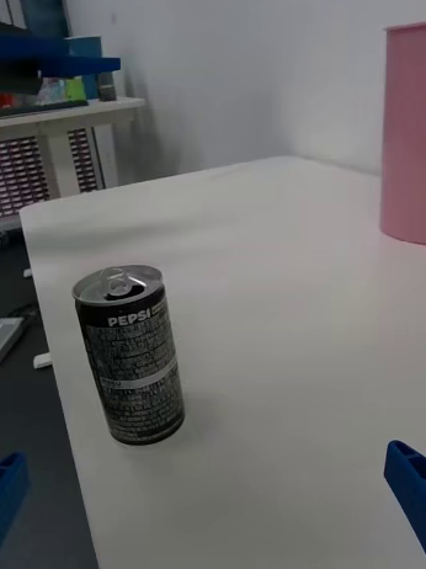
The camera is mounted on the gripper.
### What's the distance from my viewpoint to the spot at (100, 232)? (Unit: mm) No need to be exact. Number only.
728

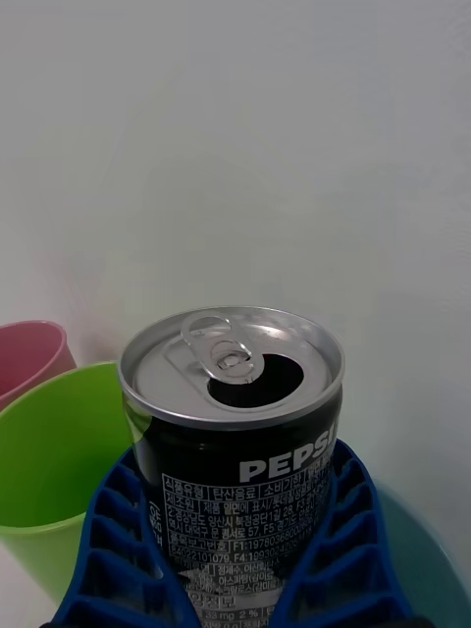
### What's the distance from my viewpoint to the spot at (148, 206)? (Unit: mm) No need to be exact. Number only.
318

